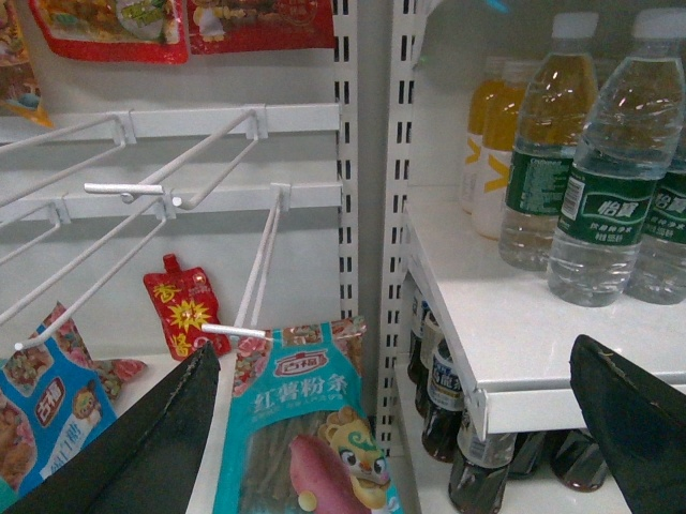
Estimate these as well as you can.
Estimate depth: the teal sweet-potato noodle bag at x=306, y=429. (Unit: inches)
~19.6 inches
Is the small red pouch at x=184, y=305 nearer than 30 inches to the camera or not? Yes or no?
Yes
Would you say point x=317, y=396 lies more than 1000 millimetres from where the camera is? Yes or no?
No
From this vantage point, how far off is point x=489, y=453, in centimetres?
~44.5 centimetres
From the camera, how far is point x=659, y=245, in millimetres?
~356 millimetres
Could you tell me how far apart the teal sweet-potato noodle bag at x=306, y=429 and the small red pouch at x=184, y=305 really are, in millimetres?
~272 millimetres
